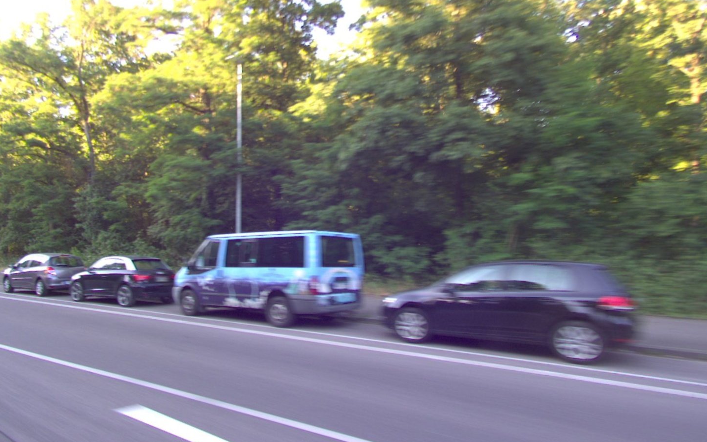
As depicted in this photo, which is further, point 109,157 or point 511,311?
point 109,157

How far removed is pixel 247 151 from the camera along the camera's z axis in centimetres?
2091

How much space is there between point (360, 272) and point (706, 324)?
6949 mm

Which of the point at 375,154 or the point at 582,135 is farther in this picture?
the point at 375,154

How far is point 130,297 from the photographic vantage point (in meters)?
13.1

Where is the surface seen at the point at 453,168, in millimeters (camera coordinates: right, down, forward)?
(2977, -1533, 15246)

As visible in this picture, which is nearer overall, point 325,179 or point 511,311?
point 511,311

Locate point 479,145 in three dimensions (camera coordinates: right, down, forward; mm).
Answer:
(3389, -1981, 13808)

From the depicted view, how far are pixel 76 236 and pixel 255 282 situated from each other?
29.2m

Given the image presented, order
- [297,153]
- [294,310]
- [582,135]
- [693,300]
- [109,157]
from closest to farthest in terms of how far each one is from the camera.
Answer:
[294,310] → [693,300] → [582,135] → [297,153] → [109,157]

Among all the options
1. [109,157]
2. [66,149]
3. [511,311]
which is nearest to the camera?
[511,311]

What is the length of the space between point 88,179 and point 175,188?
1609cm

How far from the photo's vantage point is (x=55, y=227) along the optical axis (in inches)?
1351

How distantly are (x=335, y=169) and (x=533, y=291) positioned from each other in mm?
10561

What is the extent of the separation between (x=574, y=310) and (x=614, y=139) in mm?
10716

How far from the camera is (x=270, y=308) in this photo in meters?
10.2

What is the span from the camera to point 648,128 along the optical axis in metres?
17.5

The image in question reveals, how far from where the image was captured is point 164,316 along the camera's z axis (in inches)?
464

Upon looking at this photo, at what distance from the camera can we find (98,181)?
27.2 m

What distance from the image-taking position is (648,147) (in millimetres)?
16201

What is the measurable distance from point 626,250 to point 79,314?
47.1ft

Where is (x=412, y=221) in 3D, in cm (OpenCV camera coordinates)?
(211, 2, 1802)

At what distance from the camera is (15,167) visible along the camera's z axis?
35449mm
